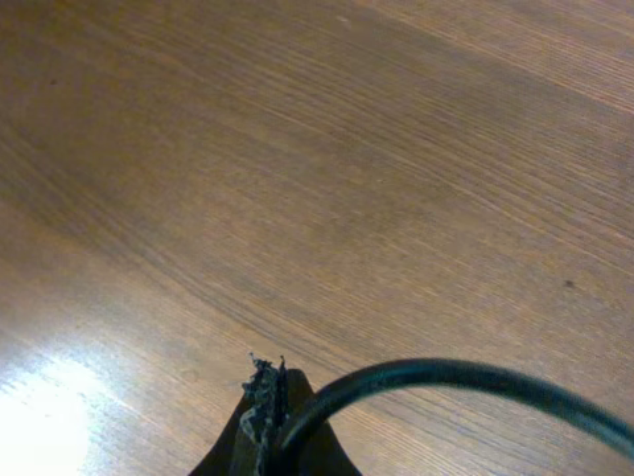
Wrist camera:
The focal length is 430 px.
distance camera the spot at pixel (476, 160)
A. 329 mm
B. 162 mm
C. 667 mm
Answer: A
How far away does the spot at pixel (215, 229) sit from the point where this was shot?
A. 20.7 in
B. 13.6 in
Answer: B
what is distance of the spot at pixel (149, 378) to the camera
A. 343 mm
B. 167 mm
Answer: A
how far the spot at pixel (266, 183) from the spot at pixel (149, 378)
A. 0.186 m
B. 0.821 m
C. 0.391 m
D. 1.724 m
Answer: A
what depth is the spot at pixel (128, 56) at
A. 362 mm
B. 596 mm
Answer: A
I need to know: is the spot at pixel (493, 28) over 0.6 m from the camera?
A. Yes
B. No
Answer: B
